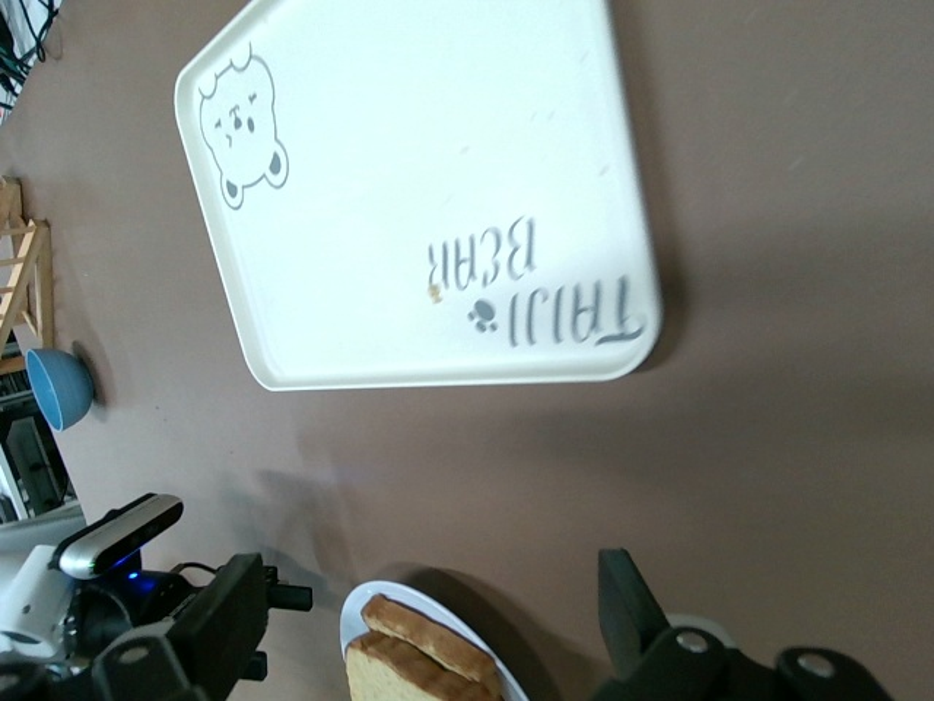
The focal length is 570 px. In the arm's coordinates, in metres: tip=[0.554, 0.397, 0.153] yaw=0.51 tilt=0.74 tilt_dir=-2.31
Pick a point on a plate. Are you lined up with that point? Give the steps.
Plate: at (353, 609)
Spot straight below the gripper: (652, 395)
Gap right in the image ≈ -0.212 m
Gap up in the image ≈ -0.234 m
Image right, in the arm's axes = (cos(yaw), sin(yaw)) = (cos(0.51), sin(0.51)) = (0.873, 0.488)
Image up, in the arm's axes = (-sin(yaw), cos(yaw)) = (-0.488, 0.873)
Move = gap right × image right + gap up × image up = -0.212 × (0.873, 0.488) + (-0.234) × (-0.488, 0.873) = (-0.071, -0.308) m
Target = tip + move = (0.554, 0.397) + (-0.071, -0.308) = (0.483, 0.089) m
Length of the move = √((-0.071)² + (-0.308)²) = 0.316 m
Lined up (within 0.02 m)? 0.316 ≥ 0.02, so no
